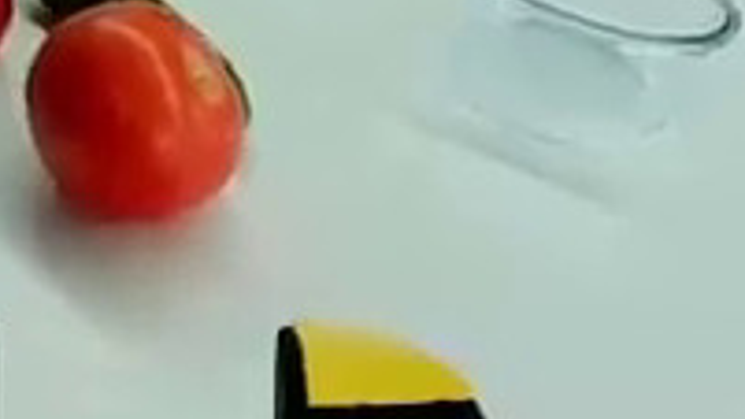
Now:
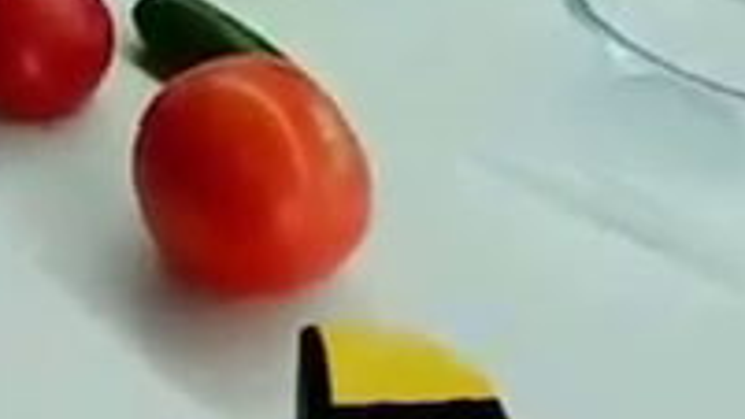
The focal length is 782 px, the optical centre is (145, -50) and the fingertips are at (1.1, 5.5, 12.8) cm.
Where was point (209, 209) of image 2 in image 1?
[91, 143]
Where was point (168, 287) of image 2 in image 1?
[61, 219]
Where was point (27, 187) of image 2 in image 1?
out of view
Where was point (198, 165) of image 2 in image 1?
[80, 103]
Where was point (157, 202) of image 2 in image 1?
[48, 141]
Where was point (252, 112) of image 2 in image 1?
[127, 51]
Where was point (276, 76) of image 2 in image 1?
[151, 18]
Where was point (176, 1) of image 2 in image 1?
out of view
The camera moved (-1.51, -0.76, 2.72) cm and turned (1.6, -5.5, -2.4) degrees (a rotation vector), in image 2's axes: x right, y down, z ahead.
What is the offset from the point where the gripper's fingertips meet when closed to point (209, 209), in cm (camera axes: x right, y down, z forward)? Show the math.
Match in image 1: (91, 143)
Lens distortion: too large to triangulate
Estimated depth: about 21.5 cm
Right of the camera: about 1.8 cm
Down from the camera: about 7.4 cm
Offset = (right, down, depth) - fingertips = (1.8, 7.4, 21.5) - (1.1, 5.5, 12.8) = (0.7, 1.9, 8.7) cm
If I closed now, would that point be between the fingertips? no
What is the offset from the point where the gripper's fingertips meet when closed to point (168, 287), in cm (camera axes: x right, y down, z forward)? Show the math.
Match in image 1: (61, 219)
Lens distortion: too large to triangulate
Estimated depth: about 24.3 cm
Right of the camera: about 0.8 cm
Down from the camera: about 11.2 cm
Offset = (right, down, depth) - fingertips = (0.8, 11.2, 24.3) - (1.1, 5.5, 12.8) = (-0.3, 5.7, 11.5) cm
If I closed now, would that point be between the fingertips? no
